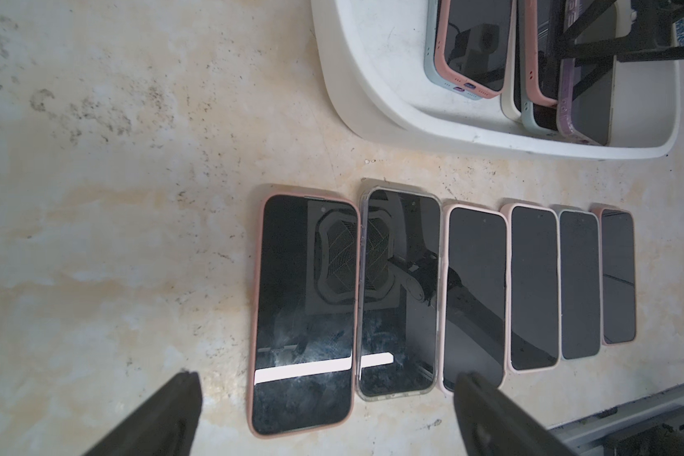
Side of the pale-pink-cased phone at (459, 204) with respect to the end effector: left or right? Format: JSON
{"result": "right"}
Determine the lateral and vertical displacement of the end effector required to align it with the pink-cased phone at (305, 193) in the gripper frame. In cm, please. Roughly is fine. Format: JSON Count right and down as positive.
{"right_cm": -1, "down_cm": -2}
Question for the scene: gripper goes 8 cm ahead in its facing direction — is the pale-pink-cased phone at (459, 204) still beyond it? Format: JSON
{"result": true}
